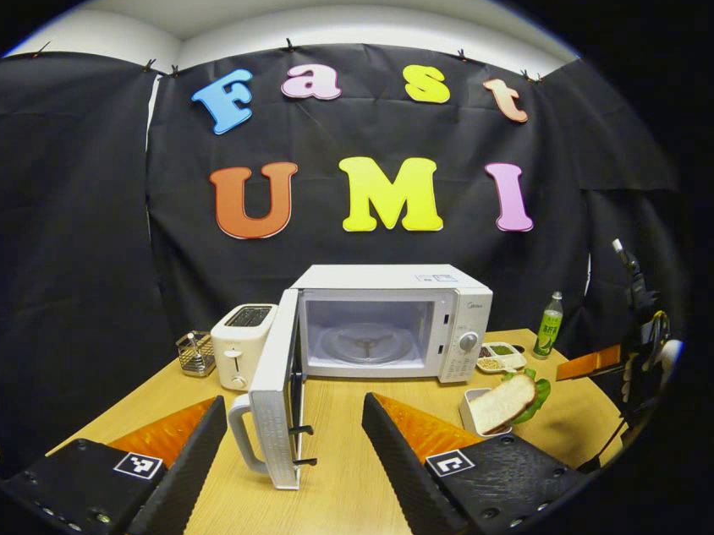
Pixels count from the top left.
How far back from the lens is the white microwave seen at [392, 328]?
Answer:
Around 71.6 cm
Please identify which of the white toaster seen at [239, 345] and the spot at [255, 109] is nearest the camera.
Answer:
The white toaster seen at [239, 345]
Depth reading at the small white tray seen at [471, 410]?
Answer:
Around 38.7 cm
